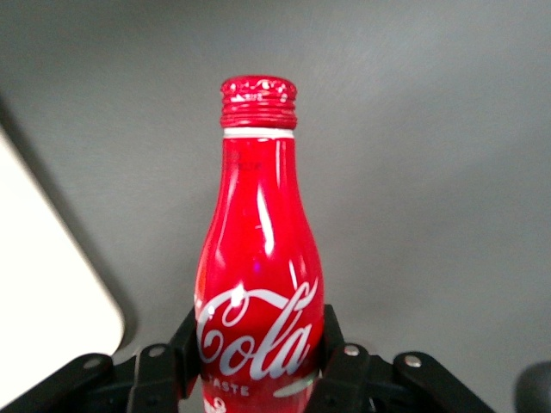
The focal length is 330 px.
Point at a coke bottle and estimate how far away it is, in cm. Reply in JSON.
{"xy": [259, 281], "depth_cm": 11.2}
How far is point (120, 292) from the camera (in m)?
0.286
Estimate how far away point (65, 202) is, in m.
0.273
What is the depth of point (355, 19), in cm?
26.5
